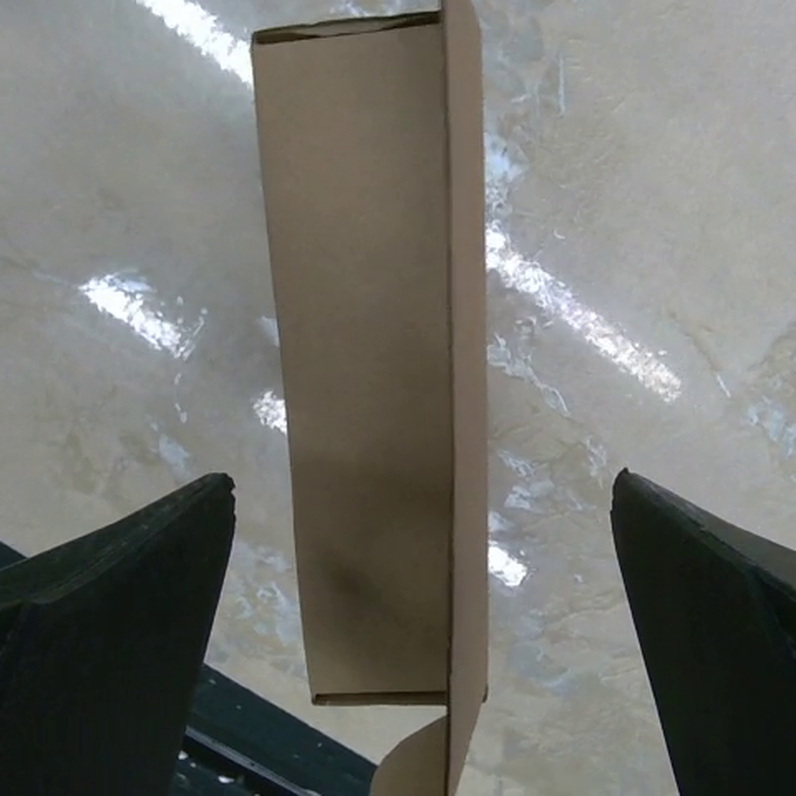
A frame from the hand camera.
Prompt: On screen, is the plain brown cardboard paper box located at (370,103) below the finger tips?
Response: No.

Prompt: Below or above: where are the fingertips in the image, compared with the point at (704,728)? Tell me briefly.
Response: In the image, the fingertips are above the point at (704,728).

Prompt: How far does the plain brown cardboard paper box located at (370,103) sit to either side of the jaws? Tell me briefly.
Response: It's 1.2 centimetres to the left.

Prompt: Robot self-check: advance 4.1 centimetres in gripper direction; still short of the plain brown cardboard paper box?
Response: yes

